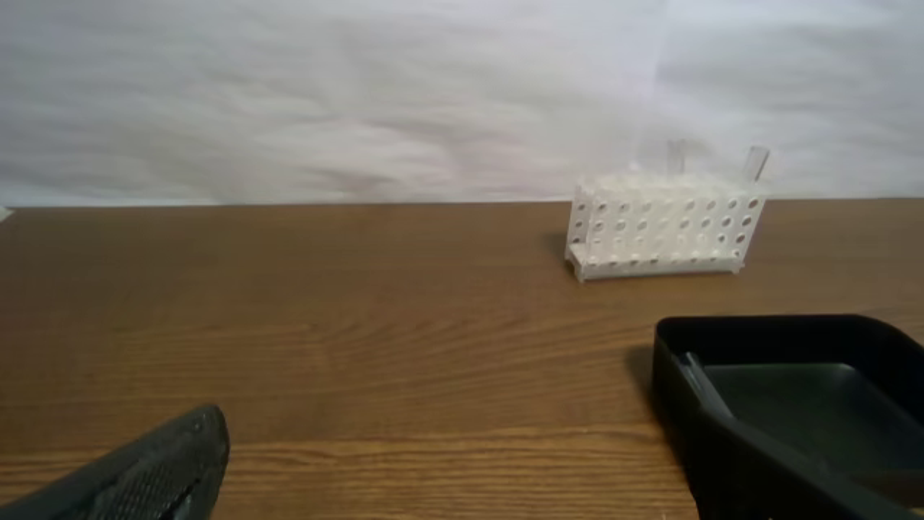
Input: Give the straight-line distance between the white perforated plastic rack at (x=659, y=224) and the tool tip.
a: 204 mm b: 101 mm c: 410 mm d: 50 mm
Output: c
